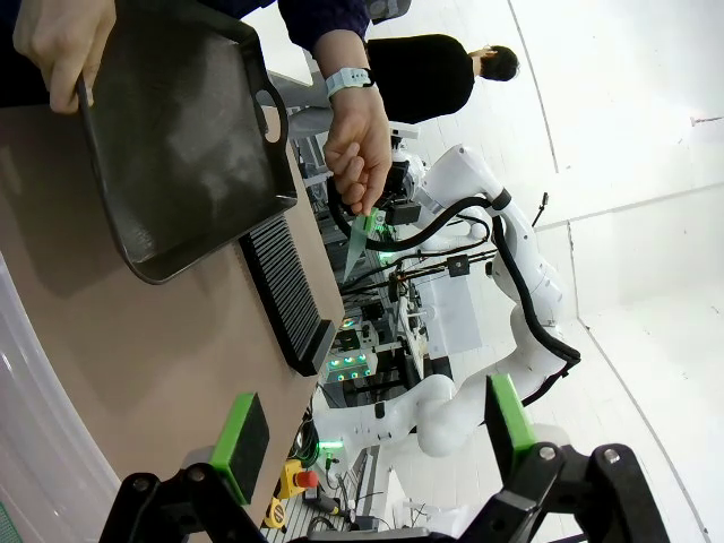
Tell me if the spot at pixel (441, 334) is nearer to the camera than 600cm. yes
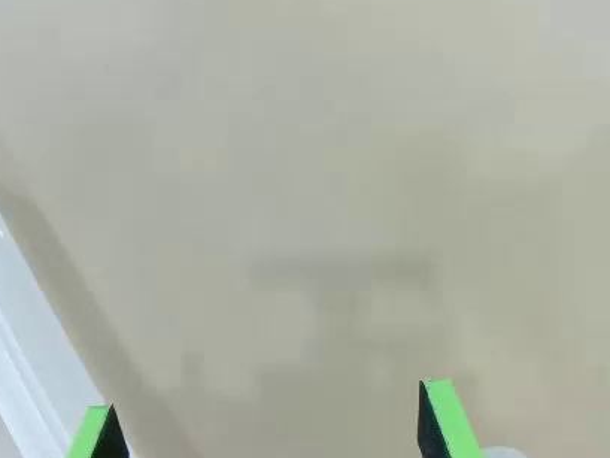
Tell me if the spot at pixel (60, 296) is nearer to the camera than 50cm. yes
